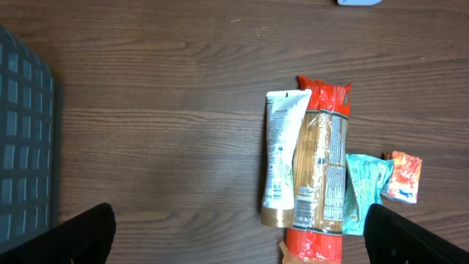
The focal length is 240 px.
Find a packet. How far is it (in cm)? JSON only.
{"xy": [368, 169], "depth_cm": 37.5}
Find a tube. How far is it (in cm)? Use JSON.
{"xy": [287, 102], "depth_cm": 37.7}
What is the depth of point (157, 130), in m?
0.386
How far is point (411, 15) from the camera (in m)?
0.459
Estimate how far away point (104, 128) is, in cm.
38.0
